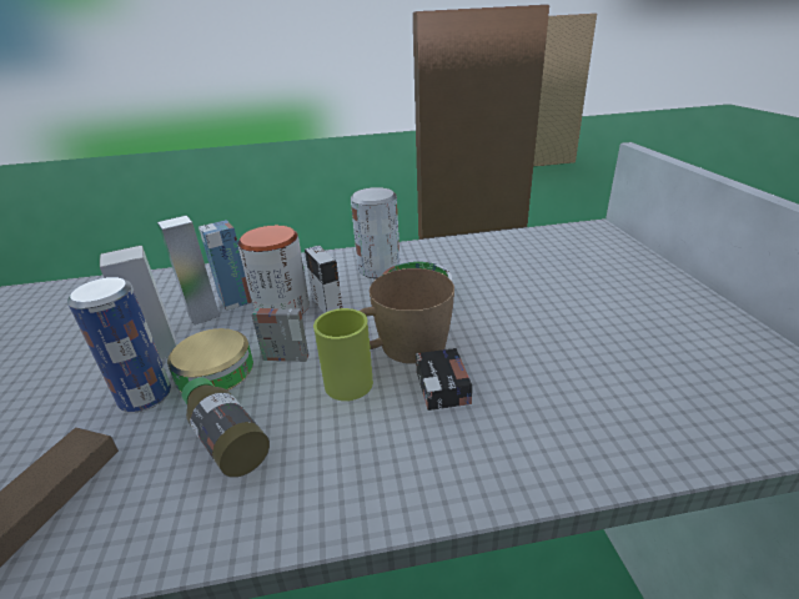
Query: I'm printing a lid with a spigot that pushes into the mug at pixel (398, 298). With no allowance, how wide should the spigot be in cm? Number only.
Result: 9.3
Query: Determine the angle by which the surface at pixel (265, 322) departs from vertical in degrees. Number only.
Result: 0
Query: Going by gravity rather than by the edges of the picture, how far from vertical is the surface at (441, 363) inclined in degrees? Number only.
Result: 90
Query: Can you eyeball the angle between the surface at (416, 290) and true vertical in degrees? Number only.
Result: 6
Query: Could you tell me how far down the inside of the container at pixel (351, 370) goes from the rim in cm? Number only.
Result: 7.5
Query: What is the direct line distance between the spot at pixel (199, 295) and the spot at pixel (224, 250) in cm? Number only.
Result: 6.6
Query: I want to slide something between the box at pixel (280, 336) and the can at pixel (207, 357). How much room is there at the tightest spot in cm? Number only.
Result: 1.0
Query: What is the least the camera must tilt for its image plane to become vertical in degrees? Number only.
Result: 31
